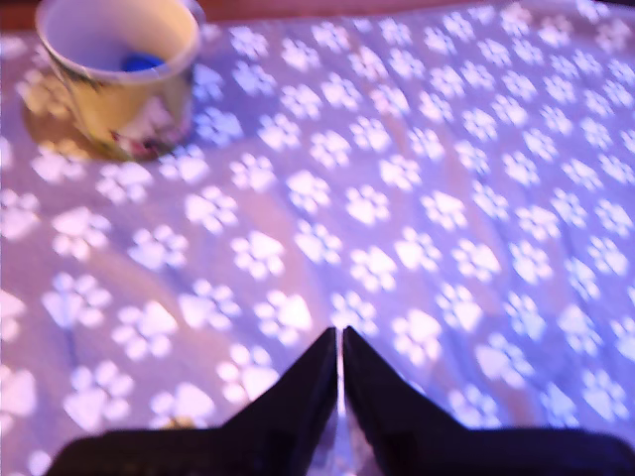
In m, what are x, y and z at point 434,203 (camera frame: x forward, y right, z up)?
(0.333, 0.084, 0.028)

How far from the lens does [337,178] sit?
0.325m

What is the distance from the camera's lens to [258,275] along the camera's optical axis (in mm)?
277

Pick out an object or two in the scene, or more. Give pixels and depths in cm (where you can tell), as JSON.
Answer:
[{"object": "coffee cup", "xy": [119, 74]}, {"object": "dark blue coffee capsule", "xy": [143, 62], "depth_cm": 29.6}]

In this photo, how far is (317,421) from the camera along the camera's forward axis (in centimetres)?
8.3

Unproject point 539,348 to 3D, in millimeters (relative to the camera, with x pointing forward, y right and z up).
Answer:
(292, 142, -69)

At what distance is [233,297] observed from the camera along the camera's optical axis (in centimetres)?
26.6

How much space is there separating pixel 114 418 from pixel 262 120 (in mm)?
219

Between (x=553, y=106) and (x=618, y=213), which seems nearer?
(x=618, y=213)

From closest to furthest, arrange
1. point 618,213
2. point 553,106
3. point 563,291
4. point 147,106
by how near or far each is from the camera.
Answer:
point 147,106
point 563,291
point 618,213
point 553,106

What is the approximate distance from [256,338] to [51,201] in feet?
0.488

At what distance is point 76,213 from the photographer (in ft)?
0.885

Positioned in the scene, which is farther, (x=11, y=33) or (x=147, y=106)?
(x=11, y=33)

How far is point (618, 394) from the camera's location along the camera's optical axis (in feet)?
0.949

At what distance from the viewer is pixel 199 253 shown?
0.275 metres

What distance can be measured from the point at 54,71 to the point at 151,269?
0.535 ft

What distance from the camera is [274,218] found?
0.297 metres

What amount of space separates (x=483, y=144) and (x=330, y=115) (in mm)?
131
